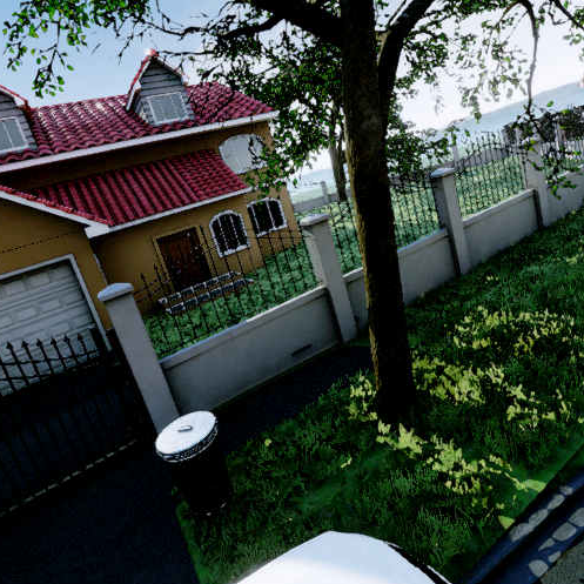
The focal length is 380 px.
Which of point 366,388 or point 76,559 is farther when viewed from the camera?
point 366,388

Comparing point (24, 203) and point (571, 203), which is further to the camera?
point (571, 203)

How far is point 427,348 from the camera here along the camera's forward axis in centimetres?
619

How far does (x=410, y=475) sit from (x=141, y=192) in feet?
42.4

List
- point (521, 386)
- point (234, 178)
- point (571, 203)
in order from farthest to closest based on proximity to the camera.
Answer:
1. point (234, 178)
2. point (571, 203)
3. point (521, 386)

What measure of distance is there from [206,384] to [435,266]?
5.76 meters

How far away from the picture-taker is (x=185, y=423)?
4.34 m

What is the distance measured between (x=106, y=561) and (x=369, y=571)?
3.12m

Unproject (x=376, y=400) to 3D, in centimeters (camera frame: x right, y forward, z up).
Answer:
(119, 547, -150)

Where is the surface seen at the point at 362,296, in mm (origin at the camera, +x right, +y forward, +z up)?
(1445, 7821, -69)

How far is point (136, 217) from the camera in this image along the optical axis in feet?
41.8

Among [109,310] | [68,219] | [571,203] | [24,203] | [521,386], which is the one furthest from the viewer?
[571,203]

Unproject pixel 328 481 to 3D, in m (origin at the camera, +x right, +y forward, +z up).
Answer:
(0.40, 4.41, -2.10)

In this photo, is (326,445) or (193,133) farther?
(193,133)

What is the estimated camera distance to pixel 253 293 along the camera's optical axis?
1203cm

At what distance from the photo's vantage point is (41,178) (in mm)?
13099

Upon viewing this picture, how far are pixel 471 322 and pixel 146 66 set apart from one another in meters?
14.8

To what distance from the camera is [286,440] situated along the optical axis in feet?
16.9

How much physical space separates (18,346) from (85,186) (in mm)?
7259

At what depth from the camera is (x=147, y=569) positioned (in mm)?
3972

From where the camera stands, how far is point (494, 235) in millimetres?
9768

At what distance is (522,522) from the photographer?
11.3ft

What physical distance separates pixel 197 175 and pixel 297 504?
42.6 feet
